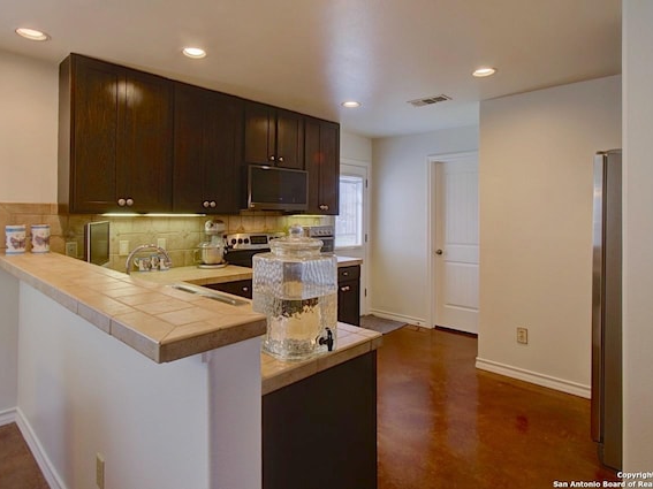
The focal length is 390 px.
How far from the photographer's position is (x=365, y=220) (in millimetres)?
5144

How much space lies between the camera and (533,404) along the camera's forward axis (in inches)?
113

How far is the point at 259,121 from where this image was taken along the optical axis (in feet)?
11.4

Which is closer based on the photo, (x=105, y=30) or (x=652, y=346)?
(x=652, y=346)

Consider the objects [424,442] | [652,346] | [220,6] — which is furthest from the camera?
[424,442]

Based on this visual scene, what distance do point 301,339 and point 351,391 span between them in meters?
0.34

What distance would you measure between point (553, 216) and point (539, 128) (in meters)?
0.70

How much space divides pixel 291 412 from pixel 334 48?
6.74 ft

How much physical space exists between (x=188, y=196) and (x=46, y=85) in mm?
1137

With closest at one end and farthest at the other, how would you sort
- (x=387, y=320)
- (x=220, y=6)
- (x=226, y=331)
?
(x=226, y=331)
(x=220, y=6)
(x=387, y=320)

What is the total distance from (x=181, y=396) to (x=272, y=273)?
17.2 inches

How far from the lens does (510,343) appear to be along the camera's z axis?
338cm

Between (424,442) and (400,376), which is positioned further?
(400,376)

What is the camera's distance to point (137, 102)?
8.77ft

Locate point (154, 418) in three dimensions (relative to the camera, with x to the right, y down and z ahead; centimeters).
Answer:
(-49, 50, 110)

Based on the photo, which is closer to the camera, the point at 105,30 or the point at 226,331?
the point at 226,331

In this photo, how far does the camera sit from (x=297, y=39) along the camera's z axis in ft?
7.34

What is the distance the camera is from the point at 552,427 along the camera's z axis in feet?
8.38

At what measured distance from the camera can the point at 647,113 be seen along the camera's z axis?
1563 mm

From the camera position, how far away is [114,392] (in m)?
1.31

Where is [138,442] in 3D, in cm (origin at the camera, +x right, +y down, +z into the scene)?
(-58, 61, 118)

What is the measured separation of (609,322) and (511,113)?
188cm

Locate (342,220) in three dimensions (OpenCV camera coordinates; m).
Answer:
(0.19, -0.30, 4.92)
